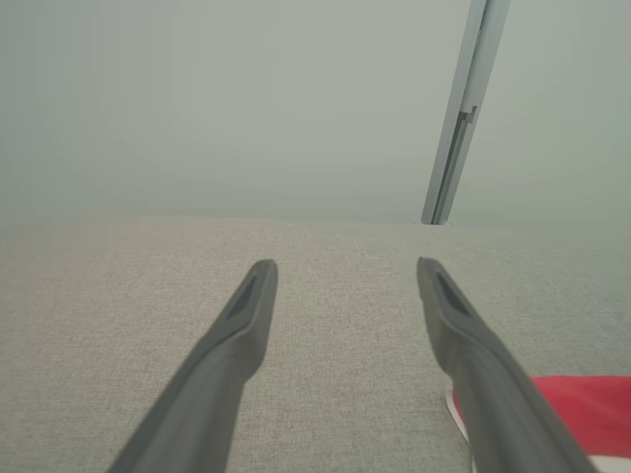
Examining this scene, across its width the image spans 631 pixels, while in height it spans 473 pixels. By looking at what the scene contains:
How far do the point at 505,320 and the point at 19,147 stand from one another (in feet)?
2.637

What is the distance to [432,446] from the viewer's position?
0.637 ft

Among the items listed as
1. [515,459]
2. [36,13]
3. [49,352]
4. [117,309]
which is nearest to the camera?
[515,459]

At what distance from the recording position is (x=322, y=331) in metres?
0.270

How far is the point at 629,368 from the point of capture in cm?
24.6

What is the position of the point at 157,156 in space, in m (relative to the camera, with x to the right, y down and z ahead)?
(-0.288, -0.147, 0.679)

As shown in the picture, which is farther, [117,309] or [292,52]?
[292,52]

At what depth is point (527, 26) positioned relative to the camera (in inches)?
24.28

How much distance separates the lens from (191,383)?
66 mm

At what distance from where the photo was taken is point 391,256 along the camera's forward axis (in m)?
0.379

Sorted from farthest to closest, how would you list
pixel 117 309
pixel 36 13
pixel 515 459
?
pixel 36 13, pixel 117 309, pixel 515 459

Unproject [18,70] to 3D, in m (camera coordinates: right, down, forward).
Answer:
(-0.476, -0.267, 0.596)

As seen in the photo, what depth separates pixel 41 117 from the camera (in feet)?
2.070

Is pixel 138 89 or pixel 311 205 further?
pixel 311 205

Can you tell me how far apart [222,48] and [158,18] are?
0.334 feet

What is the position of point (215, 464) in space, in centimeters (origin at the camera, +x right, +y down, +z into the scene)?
(-1.8, 4.1, 6.3)

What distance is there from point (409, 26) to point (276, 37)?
0.772ft

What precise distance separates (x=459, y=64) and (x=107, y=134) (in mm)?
655

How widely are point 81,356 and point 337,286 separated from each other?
19.5 cm

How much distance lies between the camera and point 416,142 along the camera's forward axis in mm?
707

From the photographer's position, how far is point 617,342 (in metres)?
0.271

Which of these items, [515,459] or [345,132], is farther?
[345,132]

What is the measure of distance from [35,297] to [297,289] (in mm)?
212
